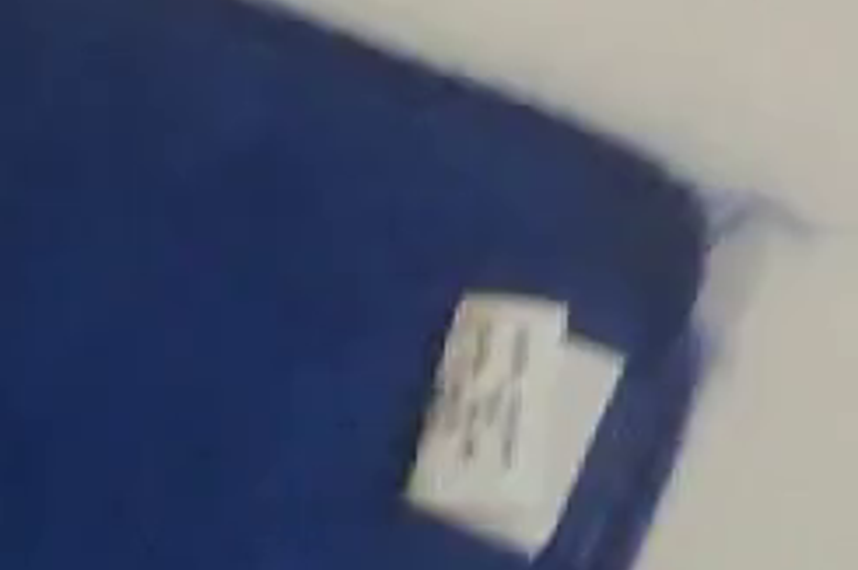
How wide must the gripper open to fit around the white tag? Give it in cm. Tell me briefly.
About 2cm across.
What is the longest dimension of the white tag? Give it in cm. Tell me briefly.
It's about 3cm long.
